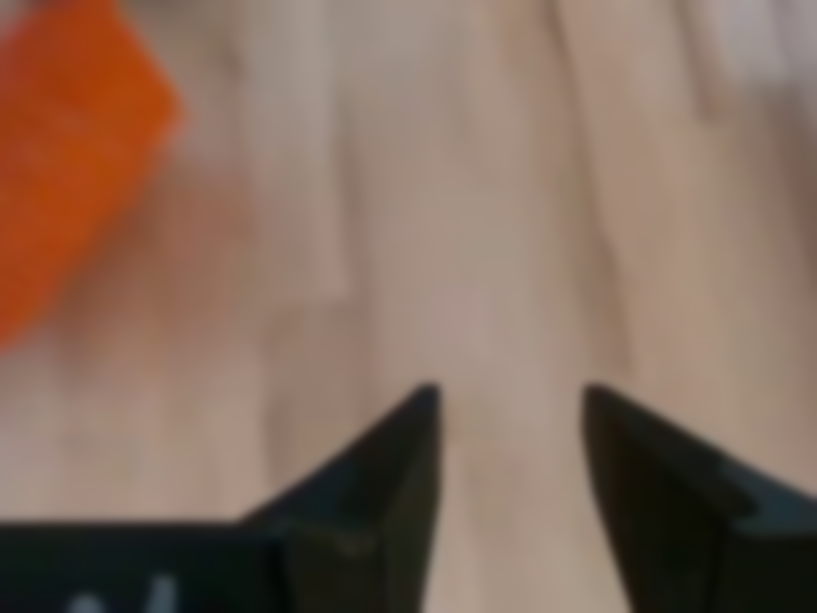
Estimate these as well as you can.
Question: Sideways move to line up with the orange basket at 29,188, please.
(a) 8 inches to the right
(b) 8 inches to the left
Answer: b

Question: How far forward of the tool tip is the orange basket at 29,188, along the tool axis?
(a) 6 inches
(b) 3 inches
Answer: a

